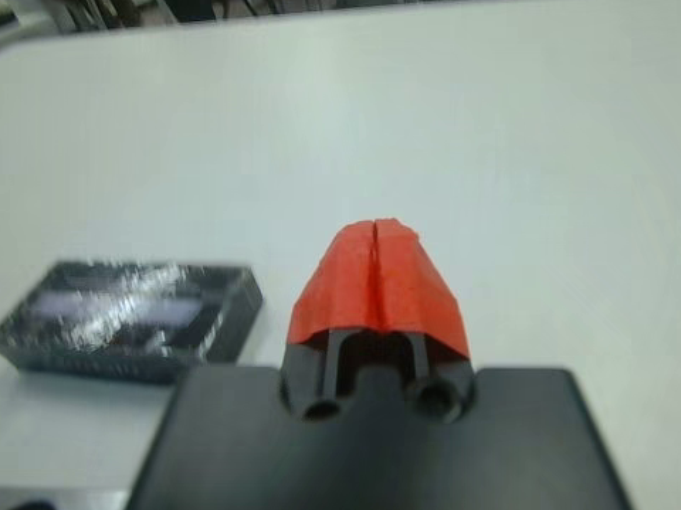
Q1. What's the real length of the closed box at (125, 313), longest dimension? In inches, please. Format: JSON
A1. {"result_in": 4.4}

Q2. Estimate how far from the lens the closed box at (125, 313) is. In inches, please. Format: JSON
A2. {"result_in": 7.3}

